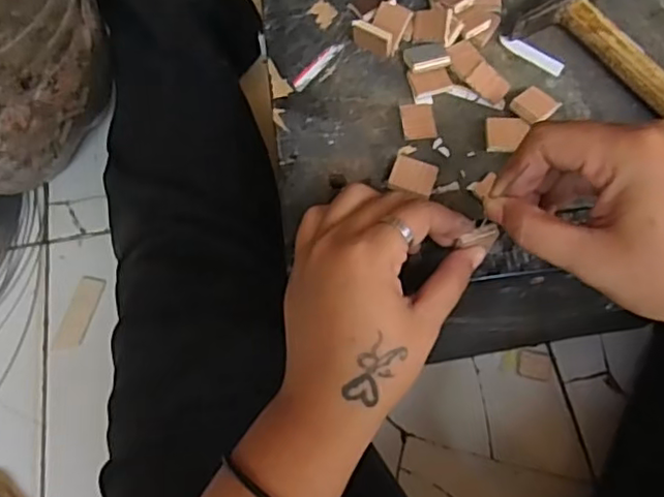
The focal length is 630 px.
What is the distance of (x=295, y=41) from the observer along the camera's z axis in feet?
1.268

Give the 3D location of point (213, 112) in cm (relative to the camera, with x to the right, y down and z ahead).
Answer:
(-9.6, -11.2, 50.8)

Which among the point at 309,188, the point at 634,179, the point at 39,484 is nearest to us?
the point at 634,179

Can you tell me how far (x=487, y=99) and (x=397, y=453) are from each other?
0.274m

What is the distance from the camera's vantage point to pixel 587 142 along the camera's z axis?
0.799ft

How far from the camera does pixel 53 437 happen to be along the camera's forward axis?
49.8cm

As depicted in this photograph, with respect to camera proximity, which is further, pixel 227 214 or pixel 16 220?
pixel 16 220

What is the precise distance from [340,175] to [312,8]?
0.406 feet

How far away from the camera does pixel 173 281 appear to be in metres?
0.428

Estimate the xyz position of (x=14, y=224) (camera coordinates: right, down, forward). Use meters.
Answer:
(-0.282, -0.022, 0.567)

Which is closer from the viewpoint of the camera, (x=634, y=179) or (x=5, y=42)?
(x=634, y=179)

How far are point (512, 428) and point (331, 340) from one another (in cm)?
27.9

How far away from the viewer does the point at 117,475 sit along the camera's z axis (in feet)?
1.278

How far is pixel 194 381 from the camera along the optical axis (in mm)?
401

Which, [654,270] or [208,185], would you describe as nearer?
[654,270]

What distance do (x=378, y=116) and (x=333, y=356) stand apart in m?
0.156

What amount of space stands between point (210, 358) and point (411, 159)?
18.0 cm

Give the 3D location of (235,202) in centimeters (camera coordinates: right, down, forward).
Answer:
(-7.1, -3.5, 46.3)

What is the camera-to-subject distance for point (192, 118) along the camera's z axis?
0.504 m

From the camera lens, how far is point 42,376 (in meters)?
0.515

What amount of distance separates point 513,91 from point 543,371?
24.8 cm

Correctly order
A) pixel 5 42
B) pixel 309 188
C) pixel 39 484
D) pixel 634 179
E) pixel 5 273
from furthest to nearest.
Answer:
1. pixel 5 273
2. pixel 39 484
3. pixel 5 42
4. pixel 309 188
5. pixel 634 179

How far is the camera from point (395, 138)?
1.182 feet
